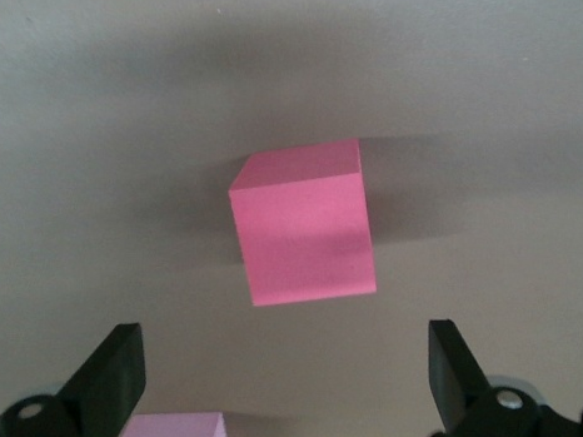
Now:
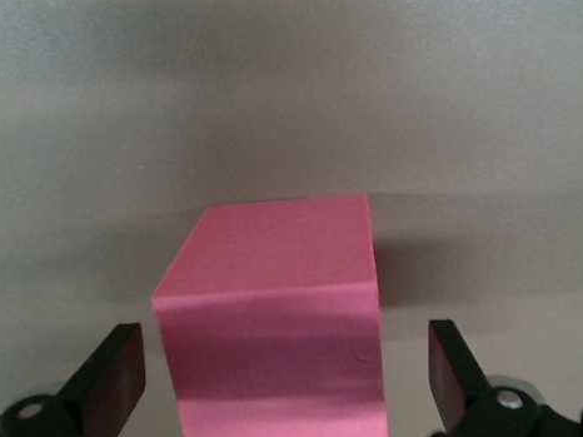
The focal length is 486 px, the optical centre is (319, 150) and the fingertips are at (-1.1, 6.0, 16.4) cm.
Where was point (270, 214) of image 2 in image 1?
[295, 155]
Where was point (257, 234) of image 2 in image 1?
[287, 164]
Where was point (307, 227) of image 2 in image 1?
[319, 157]
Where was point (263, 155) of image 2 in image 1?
[288, 120]
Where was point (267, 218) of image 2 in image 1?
[292, 157]
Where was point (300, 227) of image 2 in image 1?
[315, 158]
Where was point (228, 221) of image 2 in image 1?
[267, 158]
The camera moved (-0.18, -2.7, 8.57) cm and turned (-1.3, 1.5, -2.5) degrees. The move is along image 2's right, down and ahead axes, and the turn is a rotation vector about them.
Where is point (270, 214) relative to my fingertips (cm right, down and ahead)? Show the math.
In image 1: (295, 155)
Lens distortion: small
Corrected for the turn = (295, 155) rotated by (1.3, -1.5, 2.5) degrees = (282, 143)
Disparity in y = 143 − 214 = -71 px
Pixels from centre = 143 − 150 = -7 px
Depth = (focal length × move down − pixels from centre × move ahead) ÷ disparity = (486 × (-2.7) − (-7) × 8.57) ÷ (-71) = (-1312.2 − (-59.99)) ÷ (-71) = -1252.21 ÷ (-71) = 17.6 cm
Right of the camera = (x − centre x) × depth ÷ focal length = (270 − 319) × 17.6 ÷ 486 = -1.8 cm
Down from the camera = (y − centre y) × depth ÷ focal length = (214 − 150) × 17.6 ÷ 486 = 2.3 cm
From the fingertips = (right, down, depth) − fingertips = (-1.8, 2.3, 17.6) − (-1.1, 6.0, 16.4) = (-0.7, -3.7, 1.2) cm
Between the fingers? no
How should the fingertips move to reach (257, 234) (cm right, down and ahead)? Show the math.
In image 1: (287, 164)
Lens distortion: small
Corrected for the turn = (287, 164) rotated by (1.3, -1.5, 2.5) degrees = (274, 151)
Disparity in y = 151 − 234 = -83 px
Pixels from centre = 151 − 150 = 1 px
Depth = (focal length × move down − pixels from centre × move ahead) ÷ disparity = (486 × (-2.7) − 1 × 8.57) ÷ (-83) = (-1312.2 − 8.57) ÷ (-83) = -1320.77 ÷ (-83) = 15.9 cm
Right of the camera = (x − centre x) × depth ÷ focal length = (257 − 319) × 15.9 ÷ 486 = -2.0 cm
Down from the camera = (y − centre y) × depth ÷ focal length = (234 − 150) × 15.9 ÷ 486 = 2.7 cm
From the fingertips = (right, down, depth) − fingertips = (-2.0, 2.7, 15.9) − (-1.1, 6.0, 16.4) = (-0.9, -3.3, -0.5) cm
Between the fingers? no
